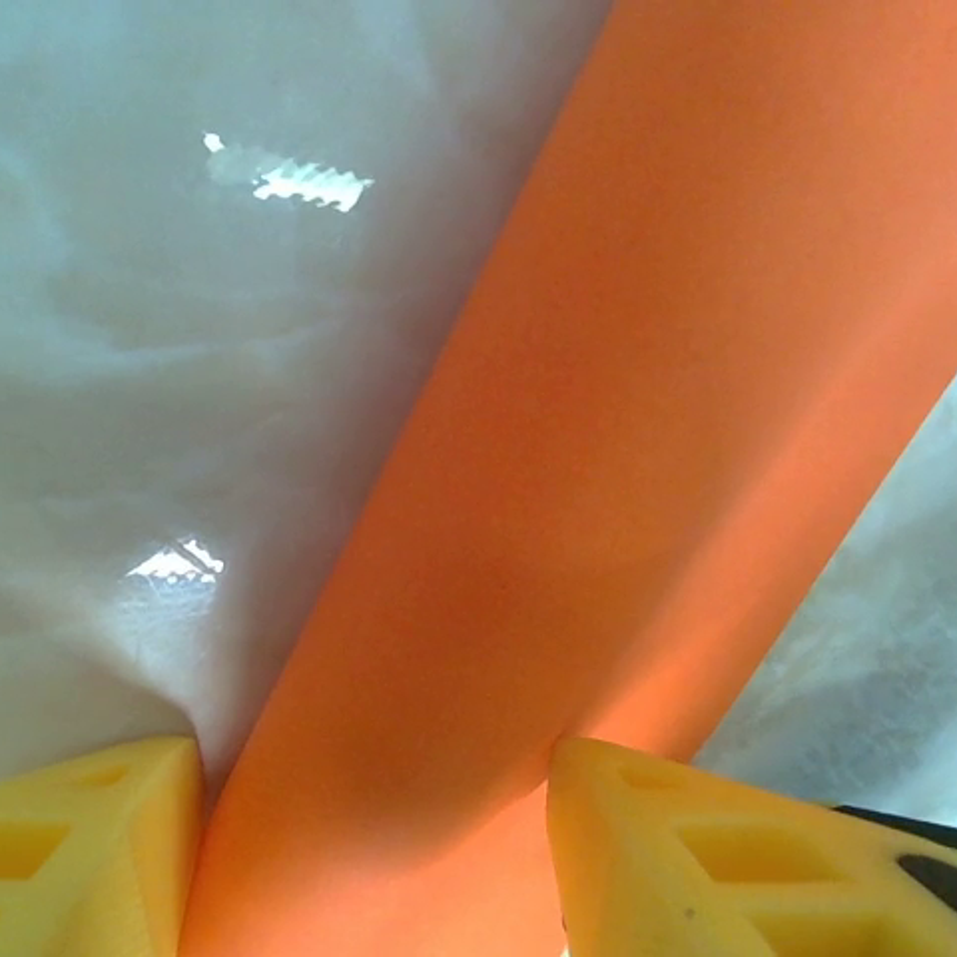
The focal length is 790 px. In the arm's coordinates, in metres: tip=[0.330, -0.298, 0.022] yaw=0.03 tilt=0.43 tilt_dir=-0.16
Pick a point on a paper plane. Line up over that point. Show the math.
Paper plane: pixel (640, 399)
Going straight down, the gripper lands at: (374, 771)
Gap right in the image ~ 0.027 m
Gap up in the image ~ 0.044 m
Image right, in the arm's axes = (cos(yaw), sin(yaw)) = (cos(0.03), sin(0.03)) = (1.000, 0.030)
Image up, in the arm's axes = (-sin(yaw), cos(yaw)) = (-0.030, 1.000)
Move = gap right * image right + gap up * image up = 0.027 * (1.000, 0.030) + 0.044 * (-0.030, 1.000) = (0.026, 0.045) m
Goal = tip + move = (0.330, -0.298) + (0.026, 0.045) = (0.356, -0.253) m
Length of the move = sqrt(0.026**2 + 0.045**2) = 0.052 m
Lined up before the move (within 0.02 m)? 0.052 >= 0.02, so no
